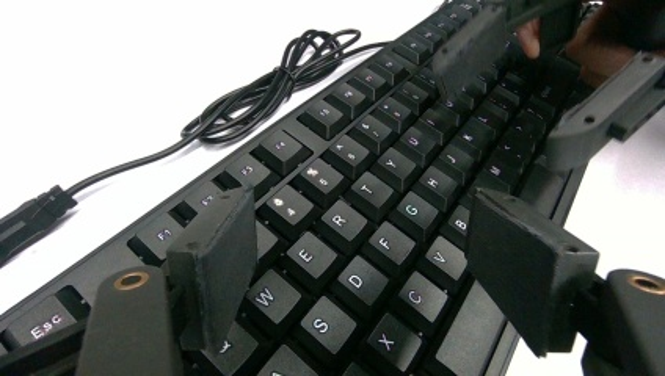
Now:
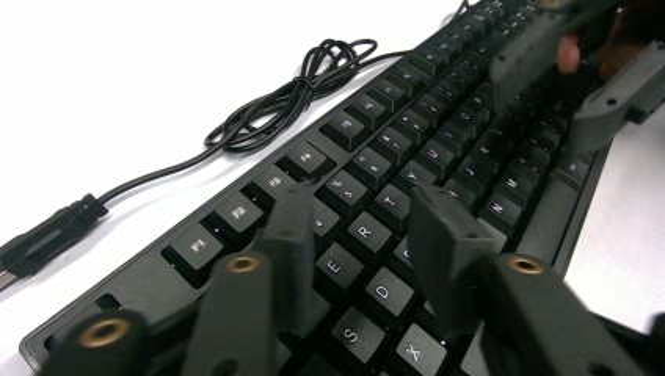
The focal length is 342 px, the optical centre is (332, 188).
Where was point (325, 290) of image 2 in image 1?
[295, 279]
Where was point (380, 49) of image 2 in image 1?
[364, 39]
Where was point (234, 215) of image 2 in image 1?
[203, 204]
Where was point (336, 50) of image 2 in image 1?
[319, 41]
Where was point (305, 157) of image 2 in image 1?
[280, 146]
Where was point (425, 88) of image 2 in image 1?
[408, 76]
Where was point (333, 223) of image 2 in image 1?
[306, 211]
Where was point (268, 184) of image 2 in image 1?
[241, 173]
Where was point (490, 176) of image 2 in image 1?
[472, 163]
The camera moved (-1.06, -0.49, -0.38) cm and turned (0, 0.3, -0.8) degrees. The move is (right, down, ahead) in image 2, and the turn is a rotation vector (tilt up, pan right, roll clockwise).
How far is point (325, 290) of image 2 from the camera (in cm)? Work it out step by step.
Same point in image 1: (295, 279)
Lens distortion: small
Without the rotation = (295, 279) rotated by (0, -0.3, 0.8) degrees = (292, 279)
Disparity in x = 292 - 325 = -33 px
Pixels from centre = 292 - 332 = -40 px
Depth = (focal length * move right - pixels from centre * move ahead) / disparity = (342 * (-1.06) - (-40) * (-0.38)) / (-33) = (-362.52 - 15.2) / (-33) = -377.72 / (-33) = 11.4 cm
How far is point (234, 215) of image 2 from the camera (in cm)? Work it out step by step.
Same point in image 1: (203, 204)
Lens distortion: small
Without the rotation = (203, 204) rotated by (0, -0.3, 0.8) degrees = (201, 202)
Disparity in x = 201 - 234 = -33 px
Pixels from centre = 201 - 332 = -131 px
Depth = (focal length * move right - pixels from centre * move ahead) / disparity = (342 * (-1.06) - (-131) * (-0.38)) / (-33) = (-362.52 - 49.78) / (-33) = -412.3 / (-33) = 12.5 cm
